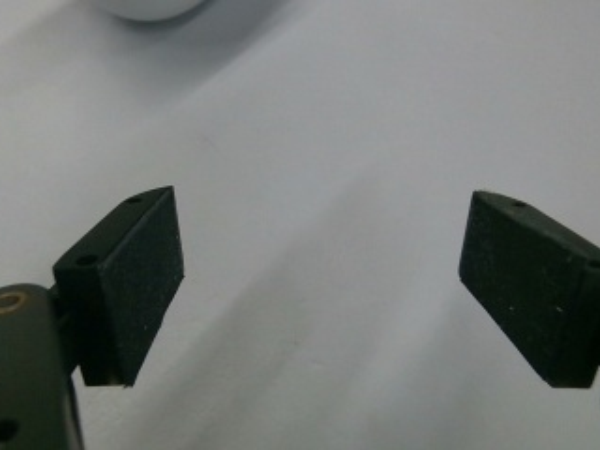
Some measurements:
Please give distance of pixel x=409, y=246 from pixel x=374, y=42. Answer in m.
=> 0.106 m.
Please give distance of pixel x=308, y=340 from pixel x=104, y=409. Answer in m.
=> 0.071 m.
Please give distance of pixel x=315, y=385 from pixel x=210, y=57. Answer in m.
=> 0.154 m.
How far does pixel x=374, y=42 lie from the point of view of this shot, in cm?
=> 20.0 cm.
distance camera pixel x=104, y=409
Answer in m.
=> 0.132 m.
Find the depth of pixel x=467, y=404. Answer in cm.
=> 13.8 cm.
